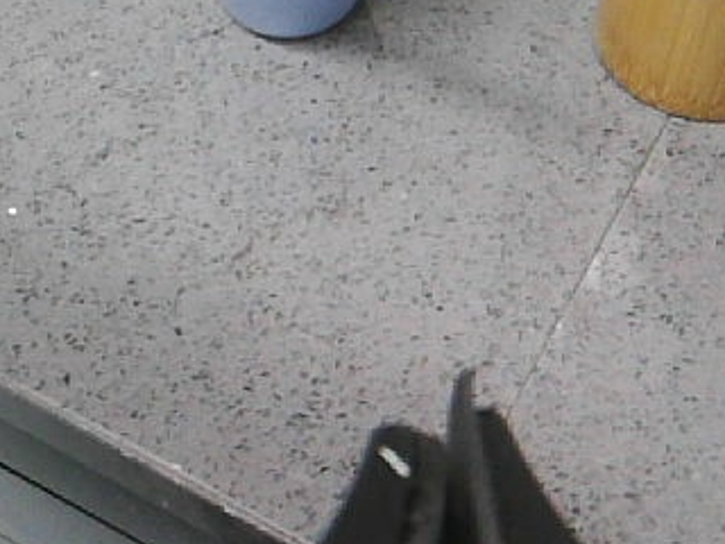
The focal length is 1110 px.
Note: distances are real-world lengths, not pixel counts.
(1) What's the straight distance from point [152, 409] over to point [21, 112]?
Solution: 0.131m
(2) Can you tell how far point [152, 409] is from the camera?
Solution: 0.337m
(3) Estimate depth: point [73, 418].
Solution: 0.337m
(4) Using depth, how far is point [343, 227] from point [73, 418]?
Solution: 0.102m
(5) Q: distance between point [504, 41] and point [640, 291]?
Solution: 0.116m
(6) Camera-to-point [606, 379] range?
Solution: 0.335m
